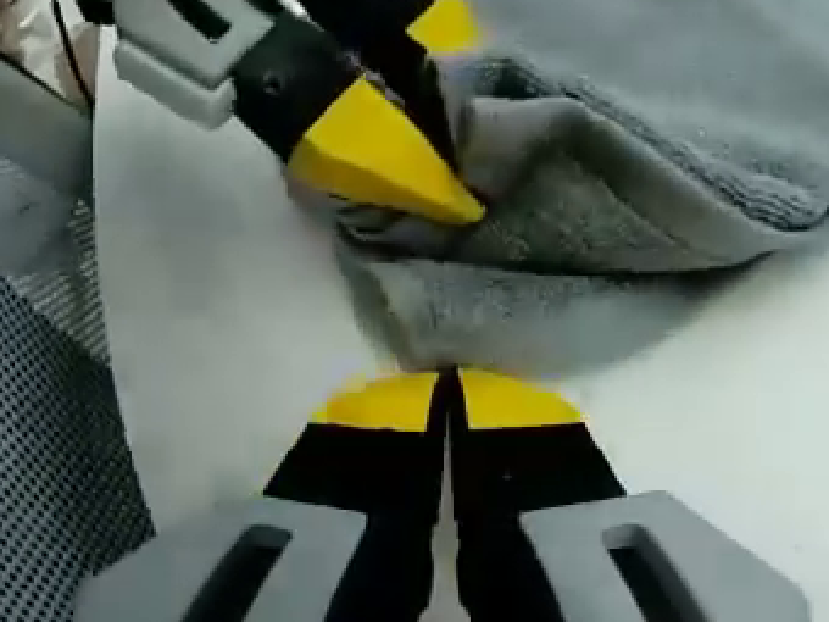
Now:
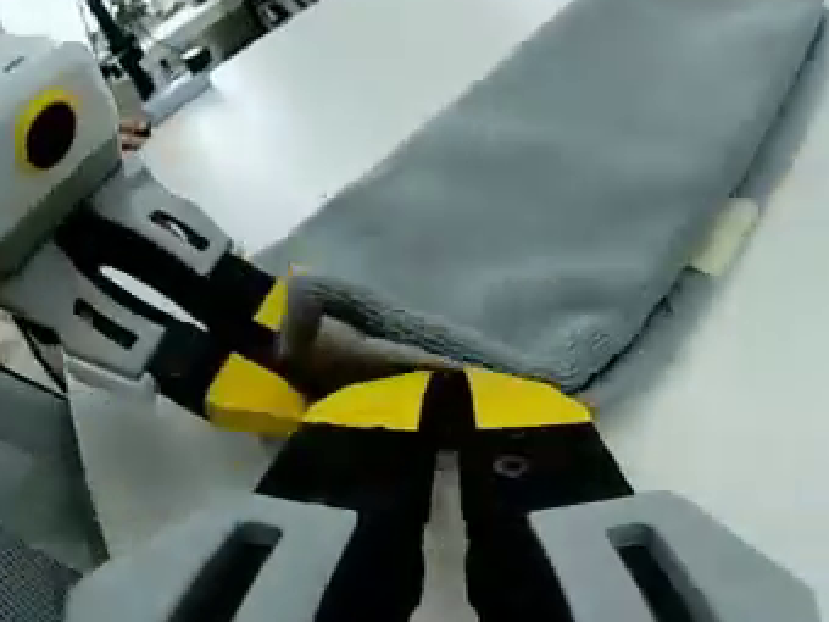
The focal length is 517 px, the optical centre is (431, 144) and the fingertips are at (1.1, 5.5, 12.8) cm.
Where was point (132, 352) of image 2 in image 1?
[217, 47]
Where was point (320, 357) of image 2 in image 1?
[472, 131]
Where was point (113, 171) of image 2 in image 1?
out of view
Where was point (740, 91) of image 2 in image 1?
out of view
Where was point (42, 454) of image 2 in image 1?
[49, 179]
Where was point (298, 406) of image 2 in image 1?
[431, 178]
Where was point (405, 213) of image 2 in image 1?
[562, 1]
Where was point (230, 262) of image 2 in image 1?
out of view
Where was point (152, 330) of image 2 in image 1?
[254, 22]
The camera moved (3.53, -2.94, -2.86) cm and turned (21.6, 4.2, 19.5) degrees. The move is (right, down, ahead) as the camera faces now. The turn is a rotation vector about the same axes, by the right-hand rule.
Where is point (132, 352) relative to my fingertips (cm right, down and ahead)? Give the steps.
Same point in image 1: (217, 47)
Lens distortion: too large to triangulate
Depth by eye ≈ 13.8 cm
Right of the camera ≈ -9.8 cm
Down from the camera ≈ 6.8 cm
From the fingertips = (right, down, depth) - fingertips = (-9.8, 6.8, 13.8) - (1.1, 5.5, 12.8) = (-10.9, 1.3, 1.0) cm
Between the fingers? no
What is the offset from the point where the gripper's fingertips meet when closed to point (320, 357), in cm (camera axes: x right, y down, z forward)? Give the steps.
Same point in image 1: (472, 131)
Lens distortion: too large to triangulate
Depth by eye ≈ 15.2 cm
Right of the camera ≈ -3.5 cm
Down from the camera ≈ 6.8 cm
From the fingertips = (right, down, depth) - fingertips = (-3.5, 6.8, 15.2) - (1.1, 5.5, 12.8) = (-4.6, 1.3, 2.4) cm
Between the fingers? no
